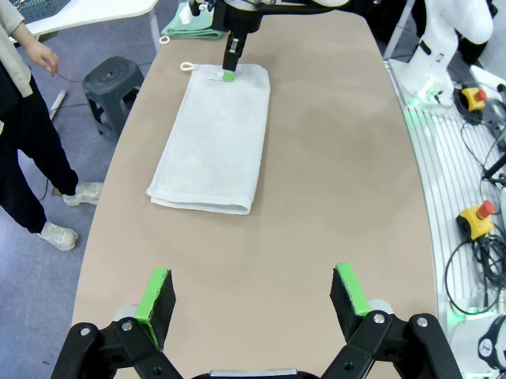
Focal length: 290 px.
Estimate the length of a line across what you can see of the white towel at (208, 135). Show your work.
True size ≈ 17.3 cm
Edge pixels: (172, 130), (262, 143)
Size in pixels = √((262 - 172)² + (143 - 130)²) = 91 px
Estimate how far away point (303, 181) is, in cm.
48.8
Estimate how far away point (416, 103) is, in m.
0.781
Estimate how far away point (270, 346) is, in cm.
36.8
